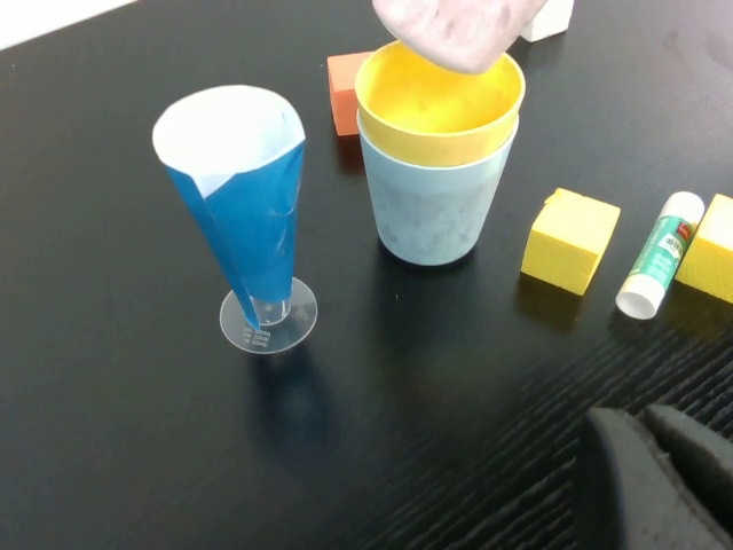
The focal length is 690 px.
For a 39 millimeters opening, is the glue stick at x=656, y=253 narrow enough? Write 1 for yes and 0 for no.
1

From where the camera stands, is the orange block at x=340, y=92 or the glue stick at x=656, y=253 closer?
The glue stick

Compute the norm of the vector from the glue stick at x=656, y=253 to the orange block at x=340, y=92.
20.9 centimeters

